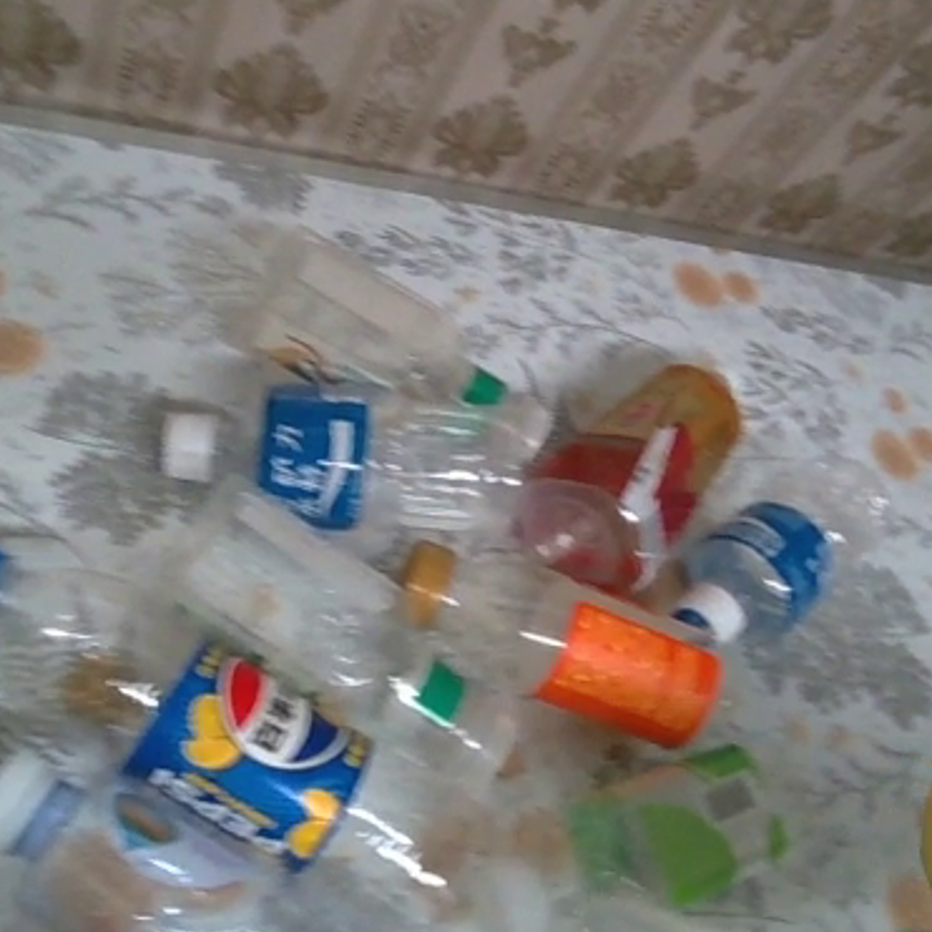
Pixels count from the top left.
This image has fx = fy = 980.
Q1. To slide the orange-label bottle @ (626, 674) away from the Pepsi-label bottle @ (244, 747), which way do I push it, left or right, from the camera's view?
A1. right

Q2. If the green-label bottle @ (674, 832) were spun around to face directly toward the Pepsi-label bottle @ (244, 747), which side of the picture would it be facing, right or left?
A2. left

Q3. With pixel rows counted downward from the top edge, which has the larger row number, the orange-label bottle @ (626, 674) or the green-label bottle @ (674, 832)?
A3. the green-label bottle

